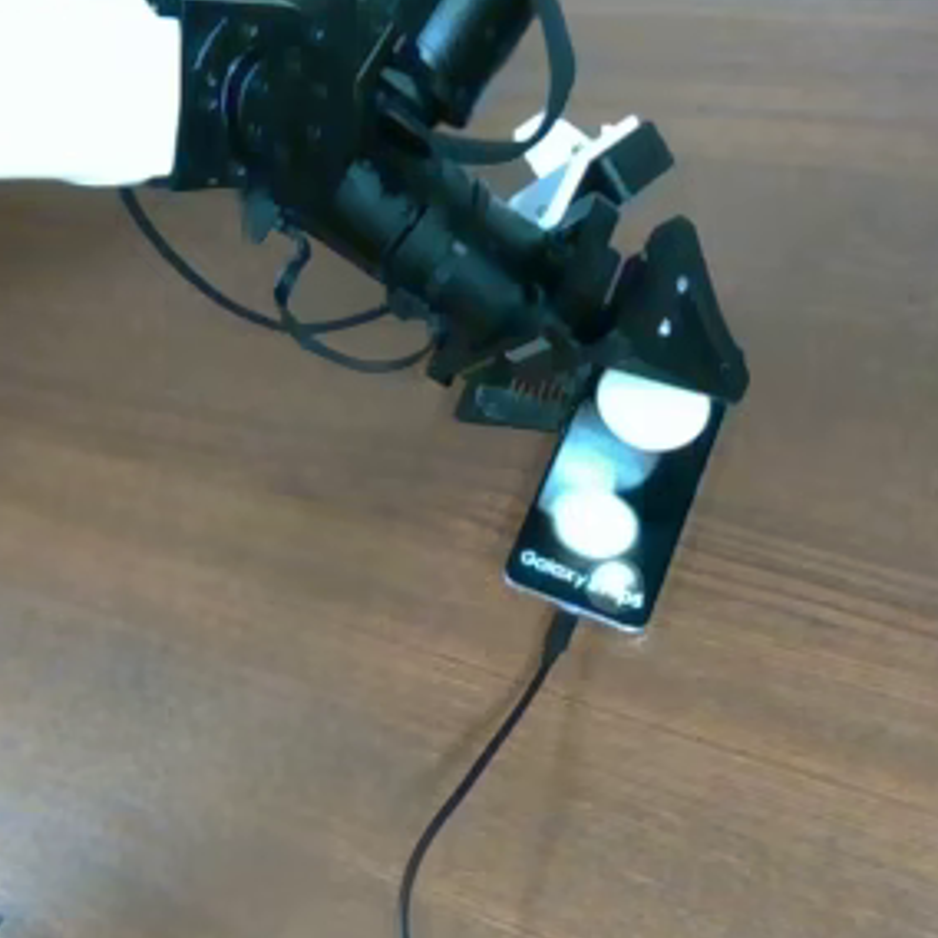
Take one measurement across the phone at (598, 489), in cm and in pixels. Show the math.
Actual size: about 7.3 cm
Edge pixels: (550, 472), (686, 521)
Apparent size = sqrt((686 - 550)^2 + (521 - 472)^2) = 145 px
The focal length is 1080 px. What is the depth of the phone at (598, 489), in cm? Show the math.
Depth = focal length * actual size / apparent size = 1080 * 7.3 / 145 = 54.4 cm
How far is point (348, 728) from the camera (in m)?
0.509
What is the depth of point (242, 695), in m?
0.531
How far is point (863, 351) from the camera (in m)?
0.541
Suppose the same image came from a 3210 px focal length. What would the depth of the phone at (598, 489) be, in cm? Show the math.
Depth = focal length * actual size / apparent size = 3210 * 7.3 / 145 = 161.6 cm
